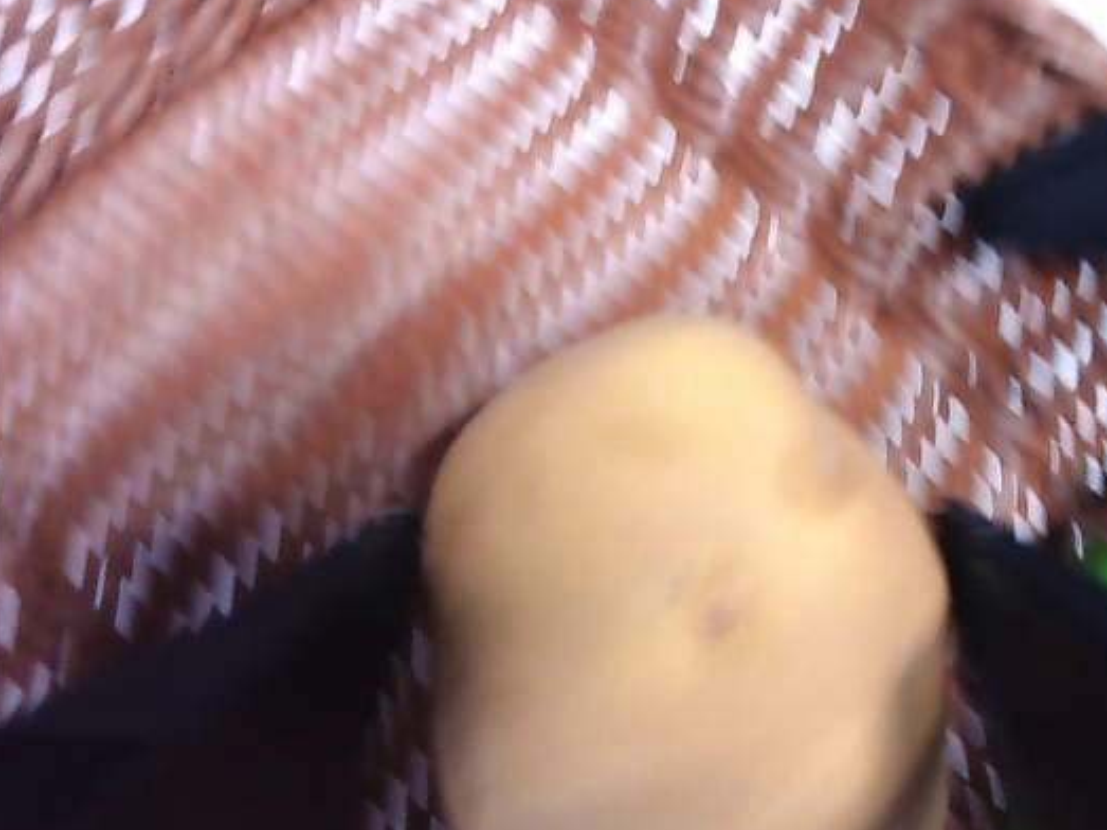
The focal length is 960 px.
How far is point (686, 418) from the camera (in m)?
0.106
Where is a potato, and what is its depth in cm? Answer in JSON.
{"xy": [691, 587], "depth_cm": 9.7}
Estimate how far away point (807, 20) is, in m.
0.175
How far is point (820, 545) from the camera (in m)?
0.102
